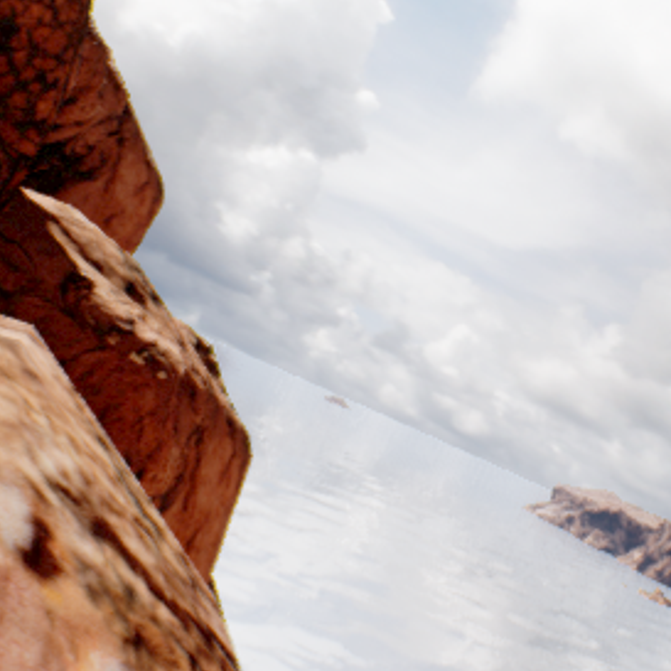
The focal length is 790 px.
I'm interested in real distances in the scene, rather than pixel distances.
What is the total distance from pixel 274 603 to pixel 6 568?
58901mm

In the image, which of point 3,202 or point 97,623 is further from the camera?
point 3,202

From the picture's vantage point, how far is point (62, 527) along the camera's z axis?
621 centimetres

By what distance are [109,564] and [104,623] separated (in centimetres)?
64

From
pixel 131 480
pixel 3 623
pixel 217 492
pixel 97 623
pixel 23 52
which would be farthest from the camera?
pixel 217 492

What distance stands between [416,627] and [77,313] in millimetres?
59029

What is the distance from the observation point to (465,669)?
6356 centimetres

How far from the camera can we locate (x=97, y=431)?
28.4 ft

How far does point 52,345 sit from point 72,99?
49.1 feet

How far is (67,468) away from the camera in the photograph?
271 inches

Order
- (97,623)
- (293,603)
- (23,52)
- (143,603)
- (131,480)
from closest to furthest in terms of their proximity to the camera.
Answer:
(97,623)
(143,603)
(131,480)
(23,52)
(293,603)

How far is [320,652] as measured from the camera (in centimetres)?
5535

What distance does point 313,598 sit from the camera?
218ft

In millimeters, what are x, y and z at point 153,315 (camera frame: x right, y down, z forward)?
(-4582, -689, 22931)

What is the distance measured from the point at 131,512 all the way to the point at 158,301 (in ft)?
56.2

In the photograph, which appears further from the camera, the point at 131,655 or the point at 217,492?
the point at 217,492

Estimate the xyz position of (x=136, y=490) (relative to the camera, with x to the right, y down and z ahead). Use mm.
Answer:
(-1823, 1464, 8633)

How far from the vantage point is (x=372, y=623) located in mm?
66143

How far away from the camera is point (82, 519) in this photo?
6513mm

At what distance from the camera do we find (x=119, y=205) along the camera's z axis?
36797 mm

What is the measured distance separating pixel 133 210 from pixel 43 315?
22.2 meters

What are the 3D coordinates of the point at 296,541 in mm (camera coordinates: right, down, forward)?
(-2708, 19822, 82971)

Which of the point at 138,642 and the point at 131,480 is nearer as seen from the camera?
the point at 138,642
